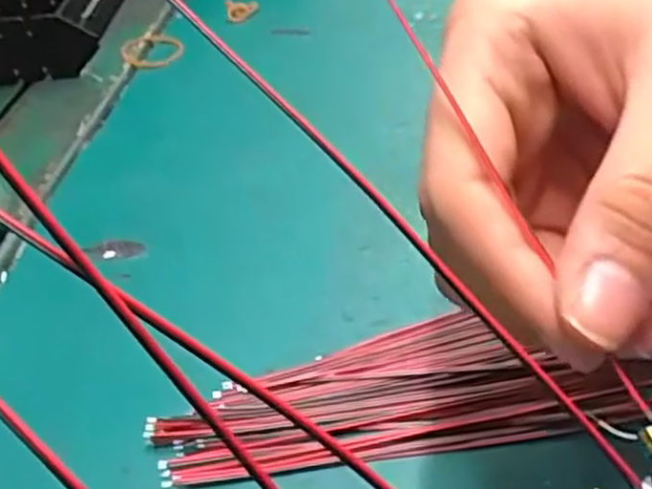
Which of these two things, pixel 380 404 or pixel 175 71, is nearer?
pixel 380 404

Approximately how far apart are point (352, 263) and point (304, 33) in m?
0.17

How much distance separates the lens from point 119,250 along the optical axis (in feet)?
0.91

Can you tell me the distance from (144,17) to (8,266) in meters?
0.21

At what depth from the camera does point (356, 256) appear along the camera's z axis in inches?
10.53

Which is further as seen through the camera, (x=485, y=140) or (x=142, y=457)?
(x=142, y=457)

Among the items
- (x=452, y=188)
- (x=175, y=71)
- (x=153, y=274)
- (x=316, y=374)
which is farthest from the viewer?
(x=175, y=71)

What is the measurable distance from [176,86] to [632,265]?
11.33 inches

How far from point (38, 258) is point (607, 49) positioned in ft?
0.69

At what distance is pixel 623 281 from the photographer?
5.03 inches

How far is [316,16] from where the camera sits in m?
0.40

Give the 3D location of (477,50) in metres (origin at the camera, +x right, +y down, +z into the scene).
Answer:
(0.030, -0.038, 0.150)

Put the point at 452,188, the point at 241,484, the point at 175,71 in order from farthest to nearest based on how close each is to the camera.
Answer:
the point at 175,71
the point at 241,484
the point at 452,188

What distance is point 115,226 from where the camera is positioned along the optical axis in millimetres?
284

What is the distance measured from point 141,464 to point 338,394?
5.7cm

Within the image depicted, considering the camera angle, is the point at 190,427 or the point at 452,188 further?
the point at 190,427

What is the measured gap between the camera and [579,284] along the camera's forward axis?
129 mm

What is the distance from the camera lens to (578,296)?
12.8 cm

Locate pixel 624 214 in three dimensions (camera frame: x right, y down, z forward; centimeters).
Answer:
(5.1, -0.5, 13.0)

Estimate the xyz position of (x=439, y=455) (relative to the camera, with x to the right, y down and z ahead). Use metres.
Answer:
(0.030, 0.056, 0.202)

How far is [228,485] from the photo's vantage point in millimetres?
199

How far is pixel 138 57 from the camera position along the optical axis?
39.2cm

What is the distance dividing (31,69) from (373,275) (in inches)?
8.77
